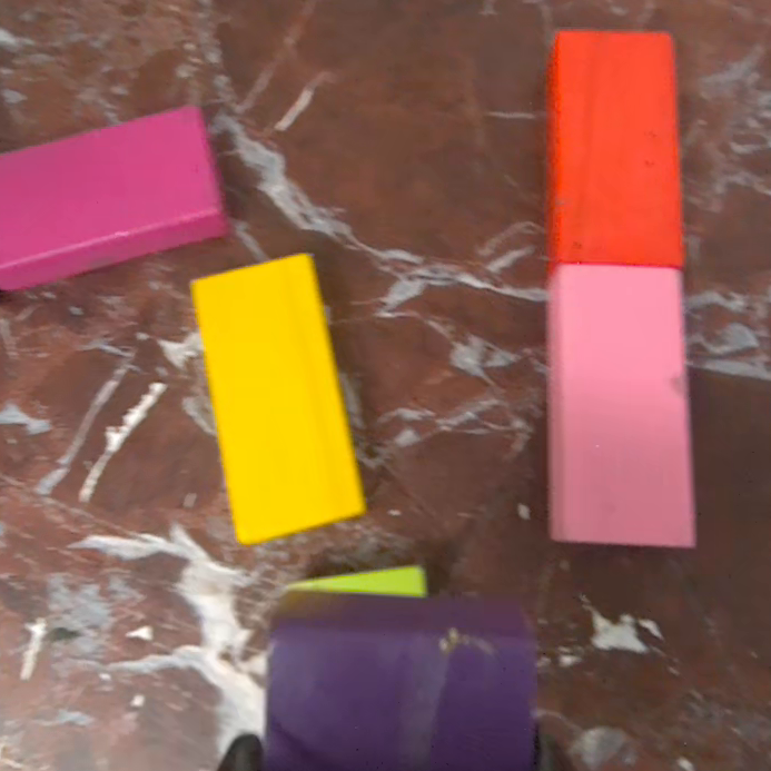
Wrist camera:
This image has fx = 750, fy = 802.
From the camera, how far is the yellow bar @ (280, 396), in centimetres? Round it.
Roughly 17 centimetres.
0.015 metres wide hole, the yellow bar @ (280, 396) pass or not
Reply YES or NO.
NO
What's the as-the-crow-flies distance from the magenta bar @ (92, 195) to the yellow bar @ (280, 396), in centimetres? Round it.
It's about 7 centimetres.
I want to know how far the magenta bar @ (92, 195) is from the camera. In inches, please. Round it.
The depth is 7 inches.
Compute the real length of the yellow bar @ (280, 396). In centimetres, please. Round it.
Maybe 6 centimetres.
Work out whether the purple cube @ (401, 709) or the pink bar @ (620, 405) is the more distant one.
Farther: the pink bar
